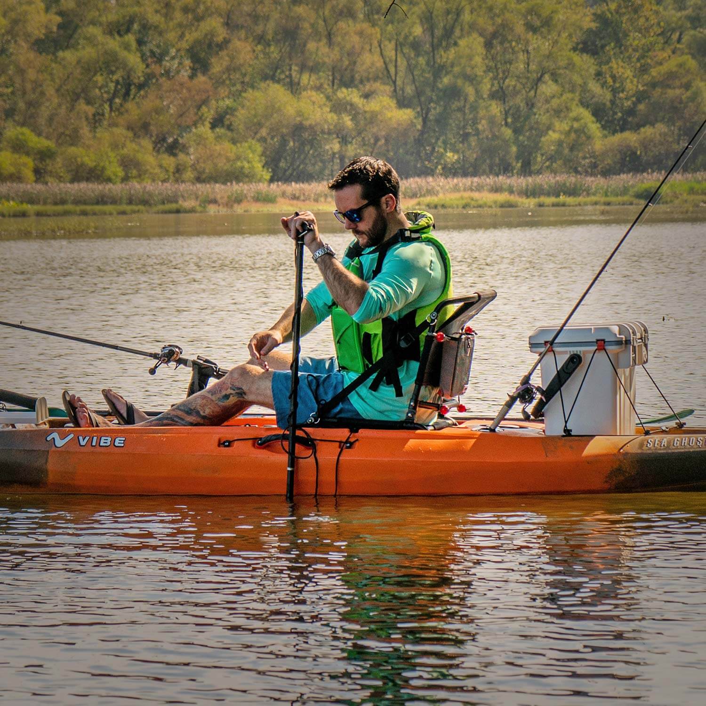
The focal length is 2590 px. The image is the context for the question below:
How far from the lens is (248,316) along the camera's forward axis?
28.5m

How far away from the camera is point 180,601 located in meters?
8.37

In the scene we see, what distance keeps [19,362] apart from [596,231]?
37.1 meters

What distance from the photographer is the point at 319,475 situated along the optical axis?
35.2ft

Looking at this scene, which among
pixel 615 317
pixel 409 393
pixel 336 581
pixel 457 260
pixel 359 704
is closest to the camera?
pixel 359 704

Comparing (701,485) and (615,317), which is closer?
(701,485)

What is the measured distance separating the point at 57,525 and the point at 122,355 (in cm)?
1163

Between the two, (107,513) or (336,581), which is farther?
(107,513)

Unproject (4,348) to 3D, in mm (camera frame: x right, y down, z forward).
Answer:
(-3145, -40, 23391)

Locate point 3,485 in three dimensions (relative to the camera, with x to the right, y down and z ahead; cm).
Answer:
(-157, 59, 1161)

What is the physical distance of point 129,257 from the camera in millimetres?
48062

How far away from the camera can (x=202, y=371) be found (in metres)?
12.0

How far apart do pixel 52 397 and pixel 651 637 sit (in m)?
10.8

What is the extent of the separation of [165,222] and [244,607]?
6676 cm

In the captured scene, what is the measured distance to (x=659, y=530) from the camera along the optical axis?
10078 millimetres

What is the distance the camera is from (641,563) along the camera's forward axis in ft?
29.9

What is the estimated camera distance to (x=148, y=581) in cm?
886

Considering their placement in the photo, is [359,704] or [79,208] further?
[79,208]

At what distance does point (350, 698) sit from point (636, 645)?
3.48 ft

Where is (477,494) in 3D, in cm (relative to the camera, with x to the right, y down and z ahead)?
(52, 60, 1095)

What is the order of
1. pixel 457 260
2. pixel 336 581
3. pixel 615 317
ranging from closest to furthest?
pixel 336 581, pixel 615 317, pixel 457 260

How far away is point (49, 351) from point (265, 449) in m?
11.9

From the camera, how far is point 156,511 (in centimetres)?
1097
